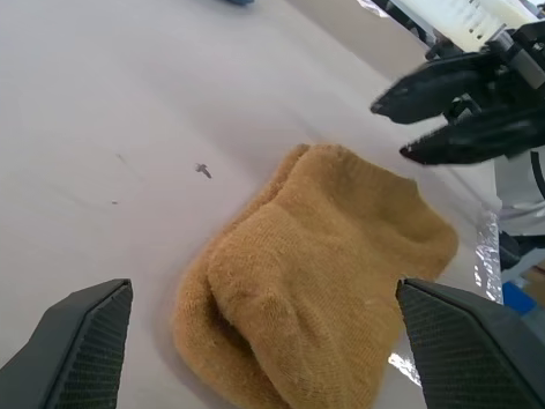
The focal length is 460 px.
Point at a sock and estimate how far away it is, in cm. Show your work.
Position in the image: (304, 277)
Opposite edges: (261, 206), (397, 339)
Size in the image = √((397 − 261)² + (339 − 206)²) = 190 px
Physical size ≈ 7.2 cm
Distance from the camera = focal length × physical size ÷ size in the image = 460 × 7.2 ÷ 190 = 17.4 cm
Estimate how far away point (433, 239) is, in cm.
22.9
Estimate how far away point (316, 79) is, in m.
0.344
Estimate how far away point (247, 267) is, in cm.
14.8
